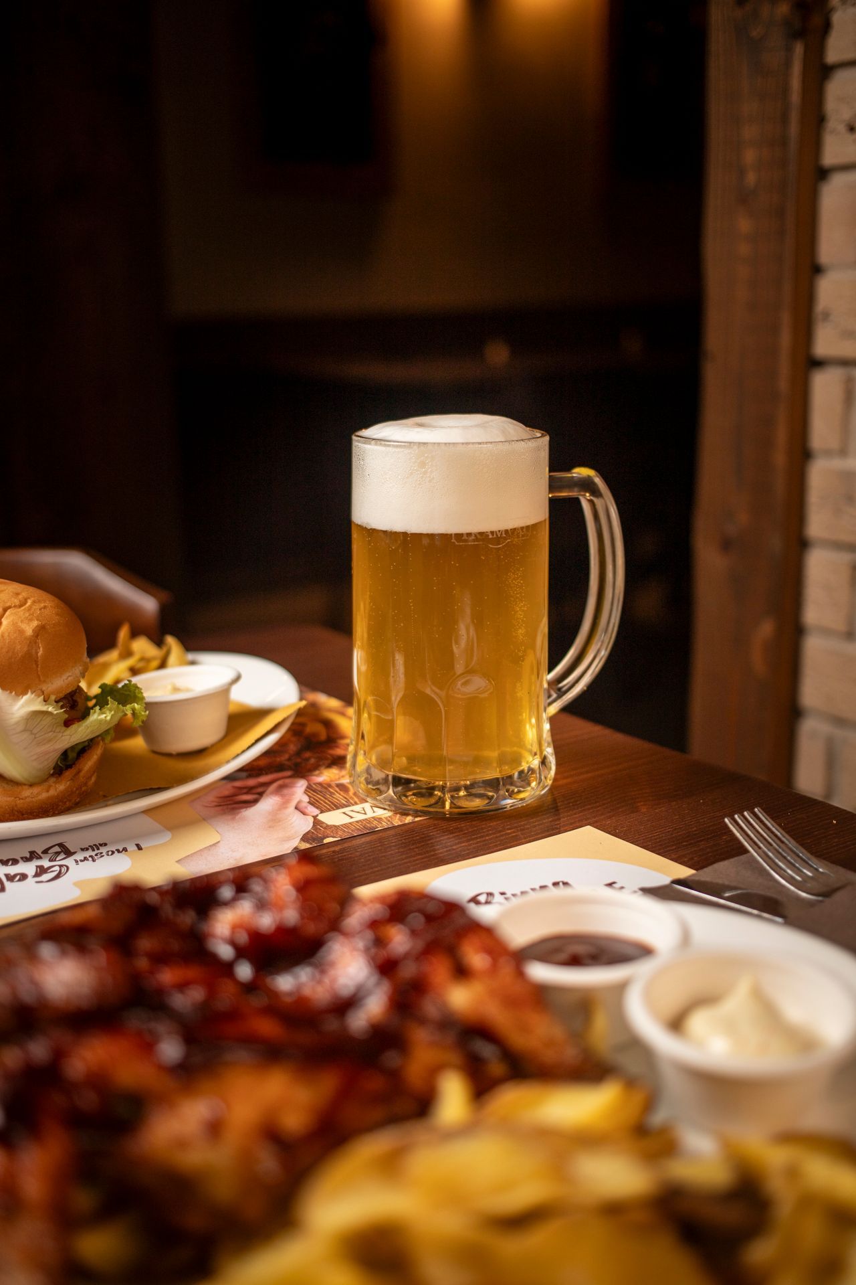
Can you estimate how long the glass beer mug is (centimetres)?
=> 17.8 cm.
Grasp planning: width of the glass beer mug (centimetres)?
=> 11.7 cm.
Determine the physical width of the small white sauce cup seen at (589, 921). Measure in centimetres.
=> 6.6 cm.
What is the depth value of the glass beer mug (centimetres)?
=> 78.6 cm.
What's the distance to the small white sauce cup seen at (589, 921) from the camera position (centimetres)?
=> 63.1 cm.
